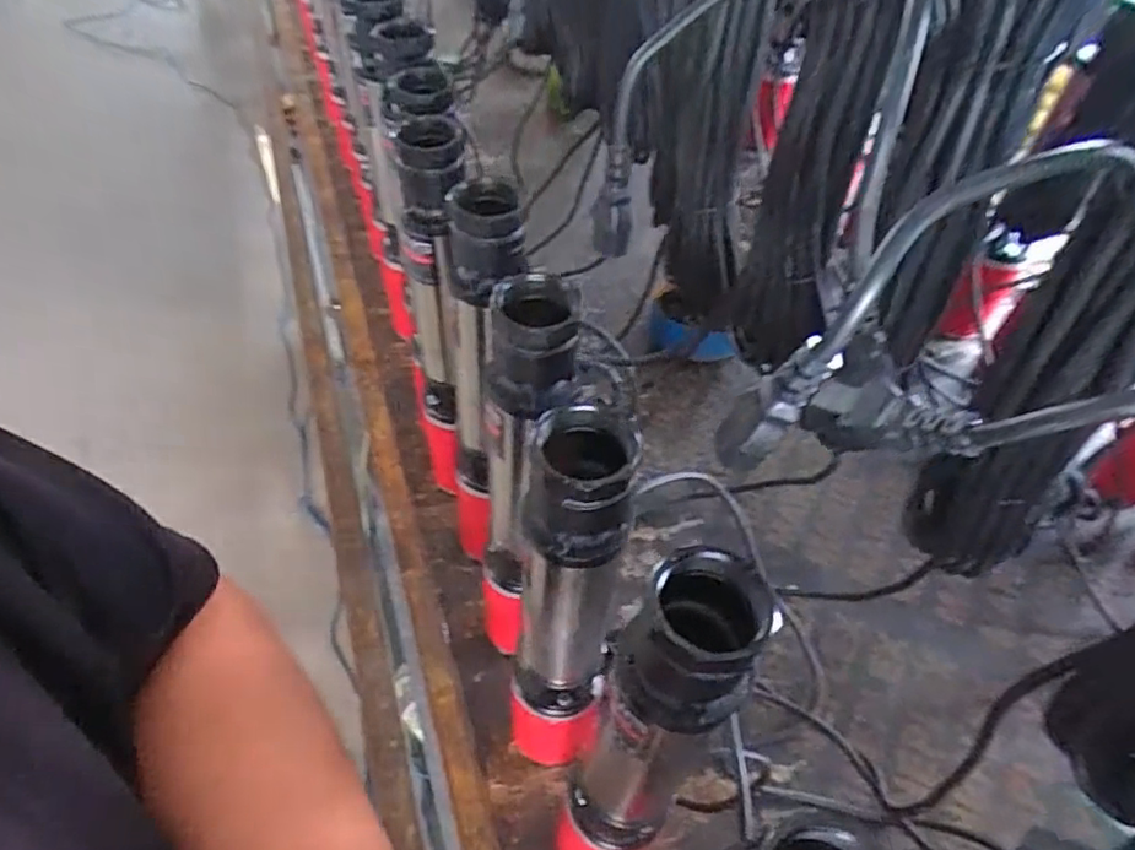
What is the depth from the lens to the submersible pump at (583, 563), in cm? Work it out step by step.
Edge pixels: (590, 406), (544, 766)
True size across the view ≈ 25.5 cm
Size in the image = √((590 − 544)² + (766 − 406)²) = 363 px
Focal length ≈ 730 px
Depth = focal length × true size / size in the image = 730 × 25.5 / 363 = 51.3 cm
